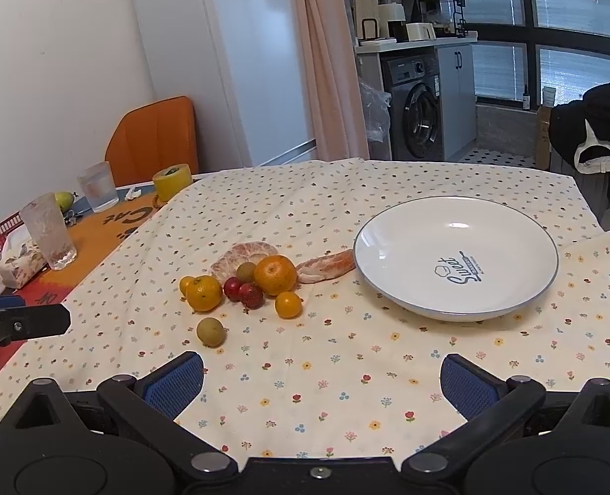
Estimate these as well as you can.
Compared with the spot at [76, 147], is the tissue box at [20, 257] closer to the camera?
Yes
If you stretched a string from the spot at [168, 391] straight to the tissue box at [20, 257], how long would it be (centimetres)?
Roughly 66.4 cm.
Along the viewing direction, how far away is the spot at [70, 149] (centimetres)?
It's about 120.1 cm away.
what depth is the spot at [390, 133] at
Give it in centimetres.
Somewhere near 174.7 cm.
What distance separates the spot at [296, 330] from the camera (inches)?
Depth: 13.0 in.
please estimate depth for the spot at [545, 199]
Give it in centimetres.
Somewhere near 45.2 cm.
